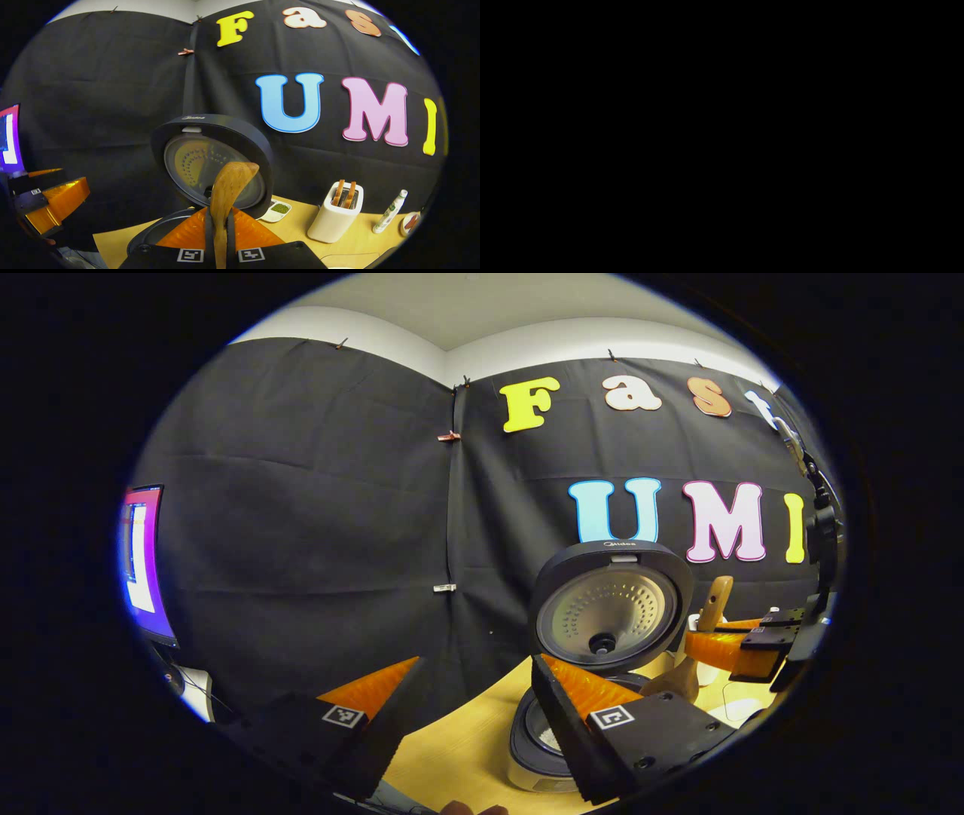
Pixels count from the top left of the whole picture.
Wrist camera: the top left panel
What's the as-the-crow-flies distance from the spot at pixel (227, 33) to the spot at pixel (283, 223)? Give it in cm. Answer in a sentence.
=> Between the spot at pixel (227, 33) and the spot at pixel (283, 223), the distance is 117.4cm.
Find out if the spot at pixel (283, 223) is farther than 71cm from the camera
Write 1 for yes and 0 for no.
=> 0
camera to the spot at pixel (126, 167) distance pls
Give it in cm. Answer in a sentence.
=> The range from the camera to the spot at pixel (126, 167) is 75.5cm.
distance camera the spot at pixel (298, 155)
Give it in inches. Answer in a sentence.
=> Along the camera's viewing axis, the spot at pixel (298, 155) is 26.8in out.
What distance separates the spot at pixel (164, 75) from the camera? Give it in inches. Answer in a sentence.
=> The depth of the spot at pixel (164, 75) is 34.9in.
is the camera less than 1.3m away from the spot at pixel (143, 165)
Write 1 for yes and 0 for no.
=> 1
